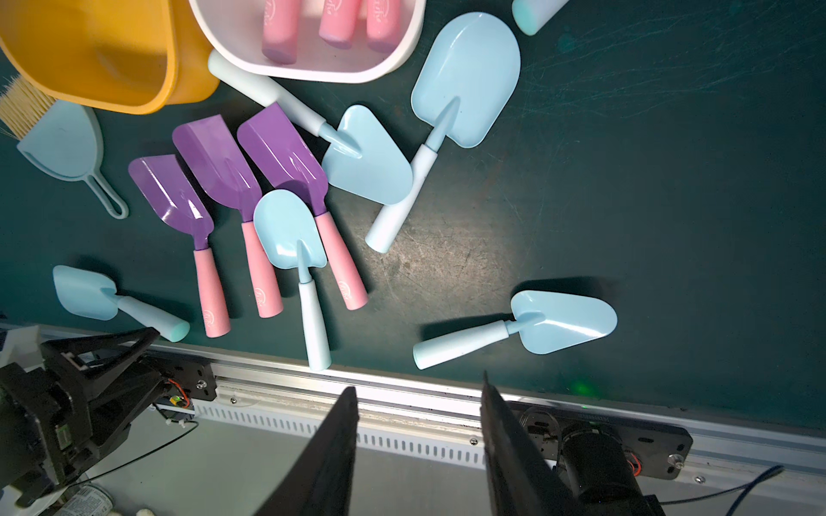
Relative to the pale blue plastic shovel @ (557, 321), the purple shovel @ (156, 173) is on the left in the image.
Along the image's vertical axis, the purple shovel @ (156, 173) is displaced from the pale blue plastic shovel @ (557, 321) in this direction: up.
